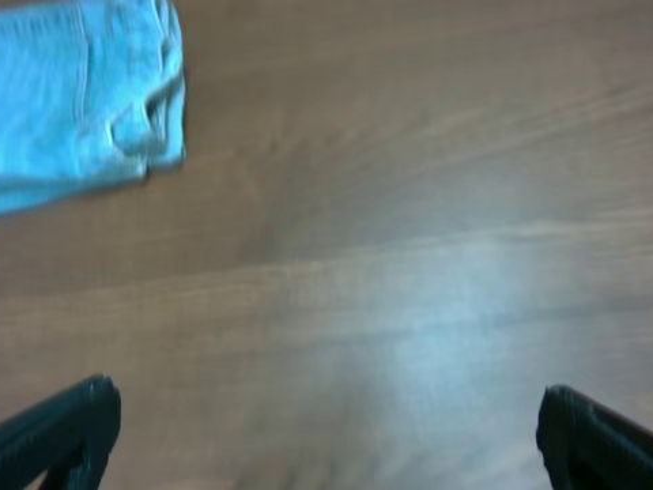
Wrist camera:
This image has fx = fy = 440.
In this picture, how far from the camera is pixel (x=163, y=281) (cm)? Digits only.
38.4
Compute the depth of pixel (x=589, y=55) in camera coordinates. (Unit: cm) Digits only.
41.4
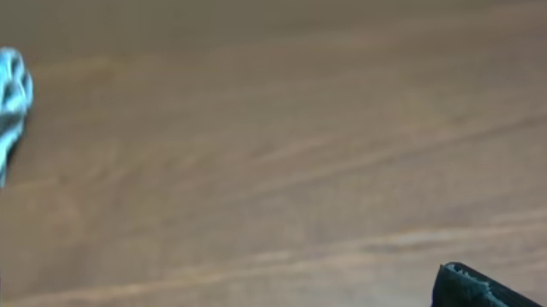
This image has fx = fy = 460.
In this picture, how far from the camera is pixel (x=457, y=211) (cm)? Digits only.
34.2
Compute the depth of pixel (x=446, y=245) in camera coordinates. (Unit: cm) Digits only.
31.7
